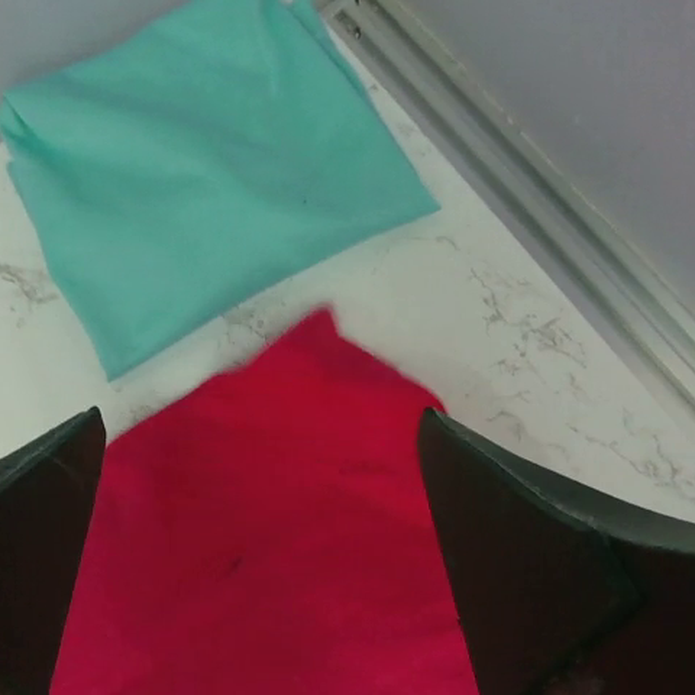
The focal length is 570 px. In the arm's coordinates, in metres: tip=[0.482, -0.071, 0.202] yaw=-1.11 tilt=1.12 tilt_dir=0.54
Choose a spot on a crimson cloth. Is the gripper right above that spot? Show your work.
Crimson cloth: at (261, 556)
Spot straight below the gripper: (312, 463)
Gap right in the image ≈ -0.029 m
Gap up in the image ≈ -0.050 m
Image right, in the arm's axes = (cos(yaw), sin(yaw)) = (cos(-1.11), sin(-1.11)) = (0.445, -0.896)
Image up, in the arm's axes = (-sin(yaw), cos(yaw)) = (0.896, 0.445)
Move = gap right × image right + gap up × image up = -0.029 × (0.445, -0.896) + (-0.050) × (0.896, 0.445) = (-0.058, 0.004) m
New position = tip + move = (0.482, -0.071) + (-0.058, 0.004) = (0.424, -0.067) m
Distance to move = √((-0.058)² + 0.004²) = 0.058 m
Lined up (within 0.02 m)? 0.058 ≥ 0.02, so no
